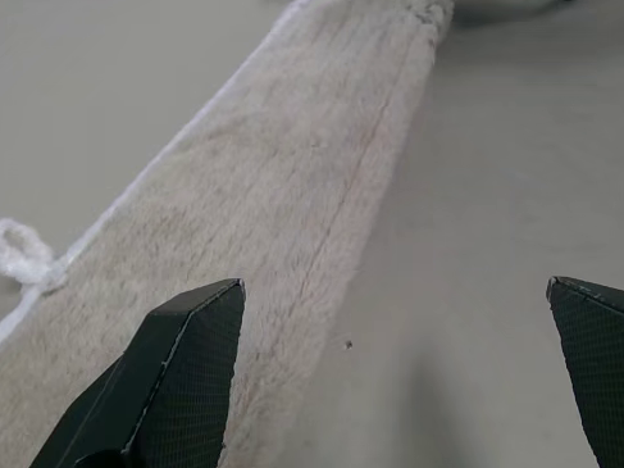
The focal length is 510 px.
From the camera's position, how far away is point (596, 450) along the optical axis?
0.263 ft

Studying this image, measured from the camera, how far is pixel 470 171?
0.198 meters

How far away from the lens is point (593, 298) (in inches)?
3.25

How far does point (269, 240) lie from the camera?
0.594 ft

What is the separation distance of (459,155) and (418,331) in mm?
85

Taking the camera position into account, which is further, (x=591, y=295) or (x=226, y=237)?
(x=226, y=237)

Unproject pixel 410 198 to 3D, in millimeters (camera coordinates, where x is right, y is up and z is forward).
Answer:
(38, 14, 192)

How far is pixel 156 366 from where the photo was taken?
6.8cm

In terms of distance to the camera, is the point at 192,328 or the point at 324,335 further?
the point at 324,335

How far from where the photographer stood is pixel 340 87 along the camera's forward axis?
0.242 meters

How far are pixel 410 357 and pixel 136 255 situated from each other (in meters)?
0.106

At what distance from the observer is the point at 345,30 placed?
0.281 meters

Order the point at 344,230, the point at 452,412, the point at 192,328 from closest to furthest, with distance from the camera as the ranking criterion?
the point at 192,328 < the point at 452,412 < the point at 344,230

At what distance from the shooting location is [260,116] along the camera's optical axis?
0.789ft

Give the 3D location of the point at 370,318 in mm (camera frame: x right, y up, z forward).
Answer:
(19, -27, 158)

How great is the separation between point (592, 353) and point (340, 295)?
9.0 centimetres

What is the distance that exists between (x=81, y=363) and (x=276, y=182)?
9.4 centimetres

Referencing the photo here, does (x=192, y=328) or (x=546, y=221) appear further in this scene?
(x=546, y=221)

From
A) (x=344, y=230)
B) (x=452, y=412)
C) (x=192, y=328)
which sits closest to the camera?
(x=192, y=328)

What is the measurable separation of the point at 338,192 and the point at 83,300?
0.098m

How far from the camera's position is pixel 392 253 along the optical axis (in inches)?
6.86

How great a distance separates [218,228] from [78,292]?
0.053 metres

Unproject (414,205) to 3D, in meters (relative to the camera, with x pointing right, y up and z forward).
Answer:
(0.039, 0.011, 0.189)
